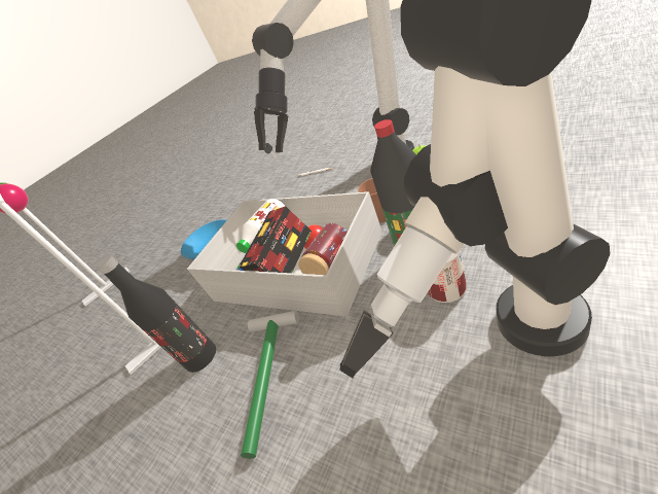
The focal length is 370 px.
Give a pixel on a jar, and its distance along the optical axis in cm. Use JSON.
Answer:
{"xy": [322, 250], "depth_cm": 74.1}

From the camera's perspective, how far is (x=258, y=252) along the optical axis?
0.77m

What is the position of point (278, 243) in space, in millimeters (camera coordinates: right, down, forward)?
(-111, -8, 799)

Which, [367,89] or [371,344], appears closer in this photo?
[371,344]

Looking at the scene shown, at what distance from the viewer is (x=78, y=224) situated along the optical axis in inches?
67.04

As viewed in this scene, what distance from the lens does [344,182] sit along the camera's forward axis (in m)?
1.14

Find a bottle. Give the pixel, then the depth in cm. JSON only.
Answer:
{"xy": [160, 317], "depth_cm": 67.8}

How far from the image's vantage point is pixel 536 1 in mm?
254

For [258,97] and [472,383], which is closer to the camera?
[472,383]

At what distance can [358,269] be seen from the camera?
0.79 meters

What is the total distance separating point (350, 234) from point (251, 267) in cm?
21.8

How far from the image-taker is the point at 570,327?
0.54 m

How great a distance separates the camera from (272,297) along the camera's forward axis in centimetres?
80.3

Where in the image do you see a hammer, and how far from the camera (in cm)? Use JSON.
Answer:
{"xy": [263, 377], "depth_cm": 67.5}

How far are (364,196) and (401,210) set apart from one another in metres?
0.18

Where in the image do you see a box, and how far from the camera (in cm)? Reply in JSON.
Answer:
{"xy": [277, 243], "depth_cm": 79.7}

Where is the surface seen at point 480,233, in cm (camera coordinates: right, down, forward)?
(18.0, -1.6, 43.3)

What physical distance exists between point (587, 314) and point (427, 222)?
31.6cm

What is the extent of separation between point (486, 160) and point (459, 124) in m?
0.06

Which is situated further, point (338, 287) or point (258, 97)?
point (258, 97)

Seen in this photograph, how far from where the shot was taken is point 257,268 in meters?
0.76
